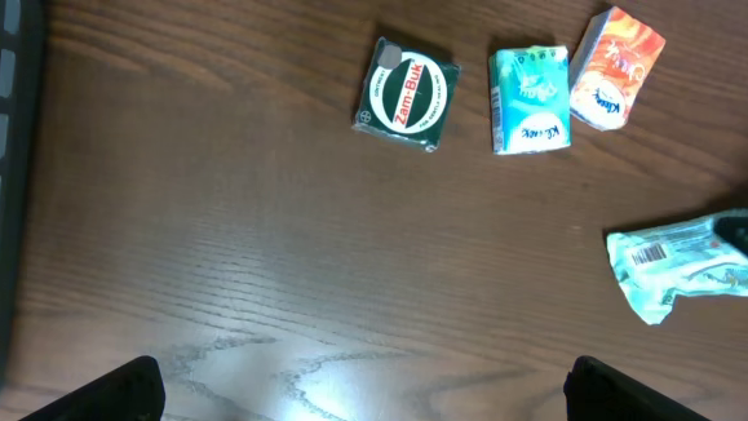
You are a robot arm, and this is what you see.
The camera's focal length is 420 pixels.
1. Which direction, left or right, aligns the end effector with the pale-green packet at column 675, row 260? Return JSON.
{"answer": "right"}
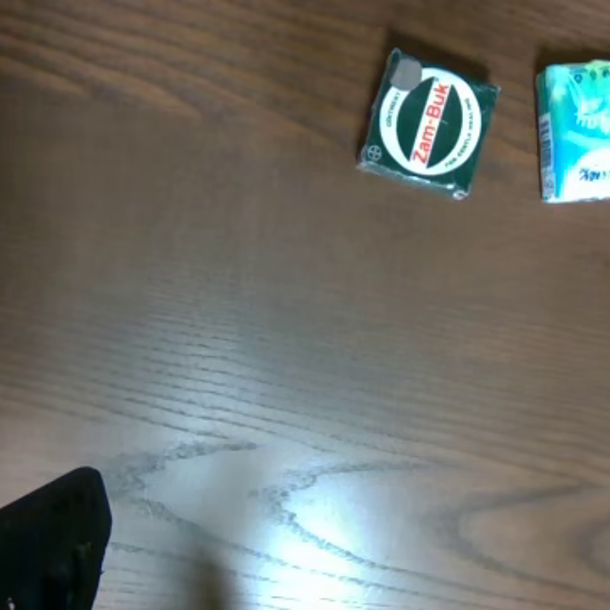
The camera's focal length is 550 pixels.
2. Which direction, left or right, aligns the end effector with the teal pouch at column 588, row 92? Return JSON.
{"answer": "right"}
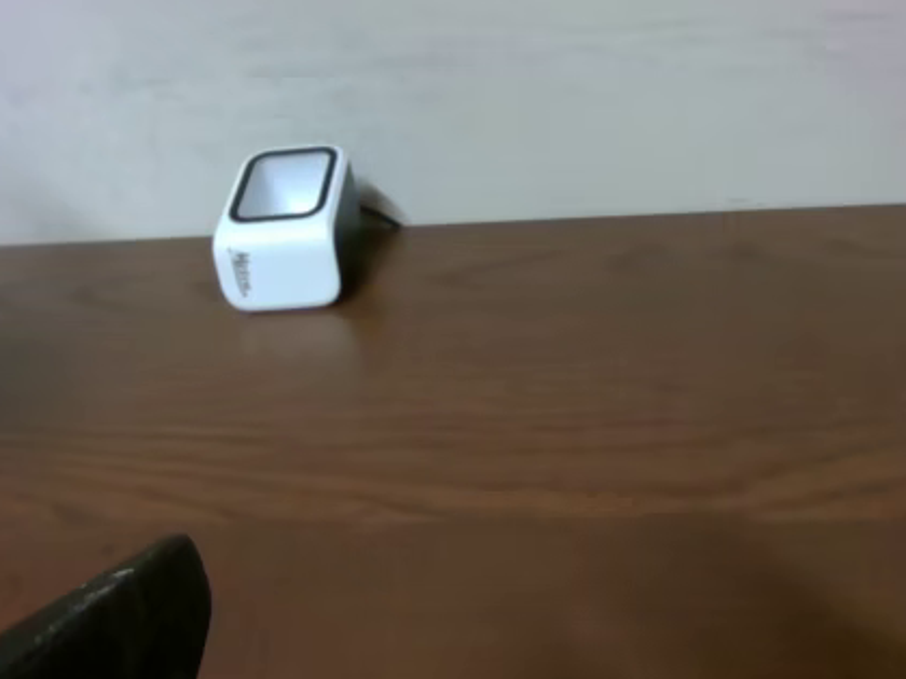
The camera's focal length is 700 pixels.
3. Which direction, left or right, aligns the end effector with the white barcode scanner at column 287, row 223? Return JSON.
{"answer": "left"}
